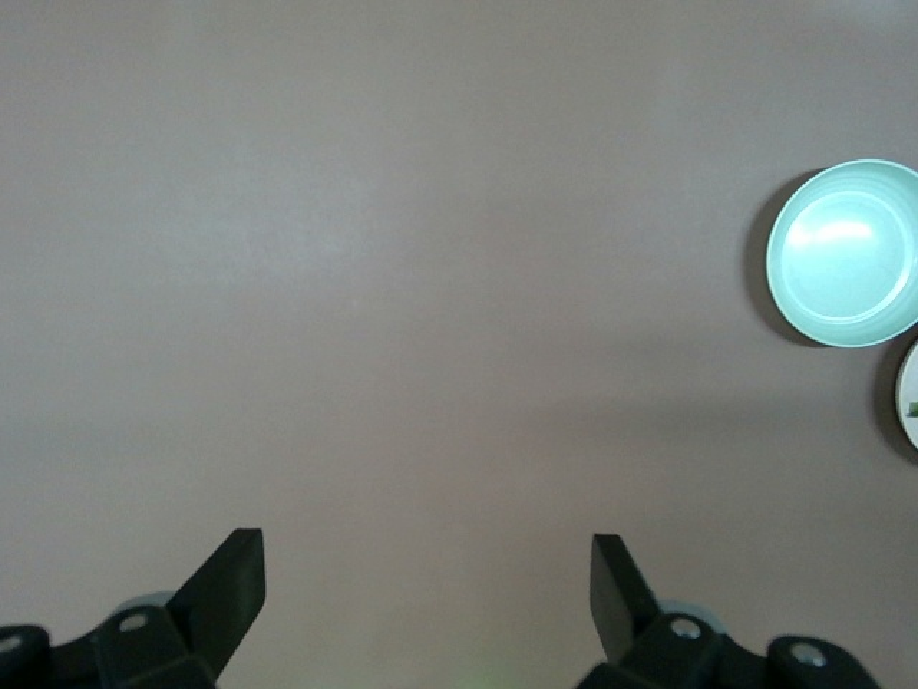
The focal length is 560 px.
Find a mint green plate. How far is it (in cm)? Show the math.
Location: (842, 254)
Edge pixels: (841, 164), (841, 346)
Size in the image = 346 − 164 = 182 px
Physical size ≈ 19.5 cm
Distance from the camera = focal length × physical size / size in the image = 560 × 19.5 / 182 = 60.0 cm
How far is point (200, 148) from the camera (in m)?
0.602
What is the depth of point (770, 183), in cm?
60.4
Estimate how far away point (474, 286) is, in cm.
62.0
